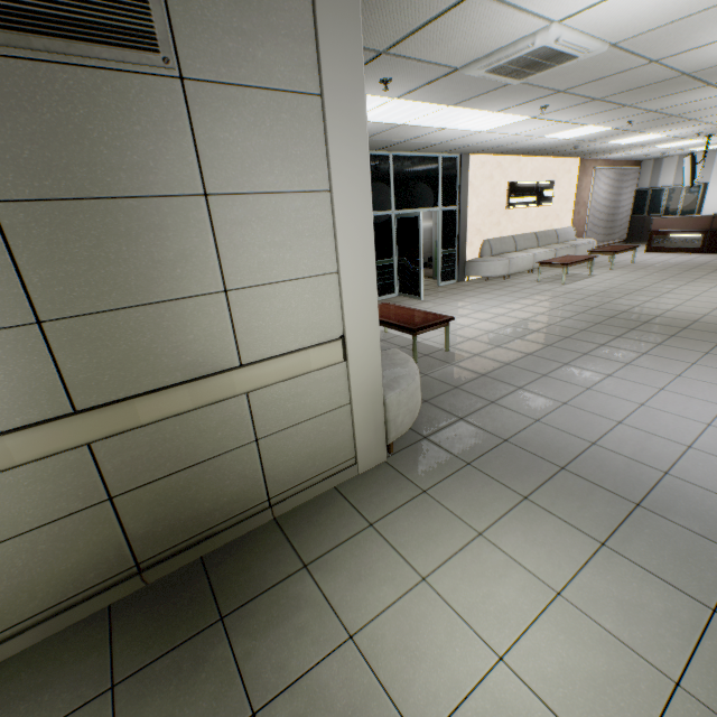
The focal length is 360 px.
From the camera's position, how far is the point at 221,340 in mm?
2043

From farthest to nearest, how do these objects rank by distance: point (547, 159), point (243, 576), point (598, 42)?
point (547, 159), point (598, 42), point (243, 576)

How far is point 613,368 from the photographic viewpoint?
173 inches

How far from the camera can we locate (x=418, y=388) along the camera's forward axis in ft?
10.7

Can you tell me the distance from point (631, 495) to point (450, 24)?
376cm

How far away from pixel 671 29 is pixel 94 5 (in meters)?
4.49

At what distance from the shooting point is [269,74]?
1.84 metres

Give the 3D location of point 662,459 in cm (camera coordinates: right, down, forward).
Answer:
(238, 79, 281)

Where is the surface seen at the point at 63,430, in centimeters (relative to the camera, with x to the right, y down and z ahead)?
(-138, 34, 168)

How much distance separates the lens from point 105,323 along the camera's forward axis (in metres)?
1.71

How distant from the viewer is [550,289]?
28.4ft

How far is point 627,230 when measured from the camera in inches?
612

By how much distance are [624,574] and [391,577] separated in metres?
1.28

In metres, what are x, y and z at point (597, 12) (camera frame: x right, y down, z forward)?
(1.87, -2.70, 2.80)

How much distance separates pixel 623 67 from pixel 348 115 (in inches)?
159

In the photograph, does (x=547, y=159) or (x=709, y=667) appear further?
(x=547, y=159)

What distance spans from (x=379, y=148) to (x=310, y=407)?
7.01 m

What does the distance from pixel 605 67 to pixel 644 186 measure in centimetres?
1507

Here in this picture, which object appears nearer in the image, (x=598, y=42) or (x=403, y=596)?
(x=403, y=596)

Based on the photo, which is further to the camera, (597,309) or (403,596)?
(597,309)

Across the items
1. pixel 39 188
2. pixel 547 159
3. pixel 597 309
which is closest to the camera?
pixel 39 188

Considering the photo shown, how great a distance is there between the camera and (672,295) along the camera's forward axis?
7332mm

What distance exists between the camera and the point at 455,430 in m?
3.40
